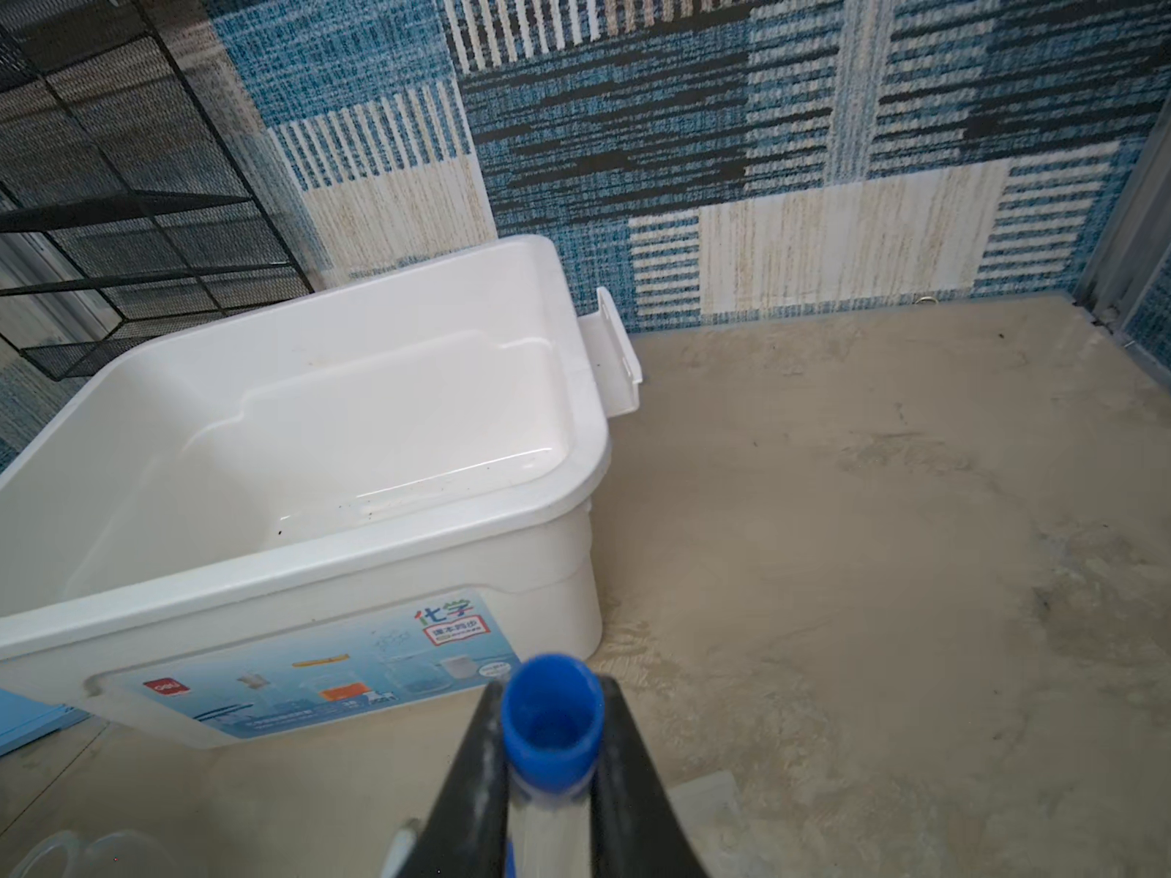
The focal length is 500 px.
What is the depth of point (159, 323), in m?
0.671
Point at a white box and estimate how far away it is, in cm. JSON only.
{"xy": [237, 579], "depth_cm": 17.9}
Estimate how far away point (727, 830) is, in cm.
23.6
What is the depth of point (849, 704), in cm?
26.0
